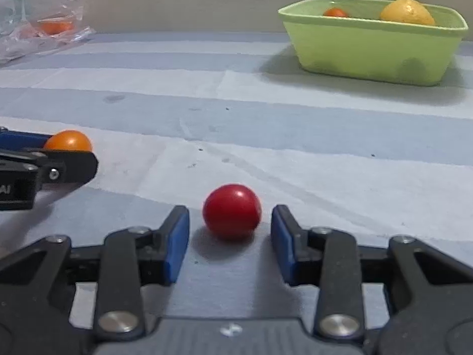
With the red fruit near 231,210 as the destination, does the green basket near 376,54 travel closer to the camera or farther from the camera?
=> closer
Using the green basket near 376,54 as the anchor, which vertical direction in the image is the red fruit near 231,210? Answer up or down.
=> down
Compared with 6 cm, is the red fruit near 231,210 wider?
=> No.
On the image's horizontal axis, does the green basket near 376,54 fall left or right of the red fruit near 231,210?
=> right
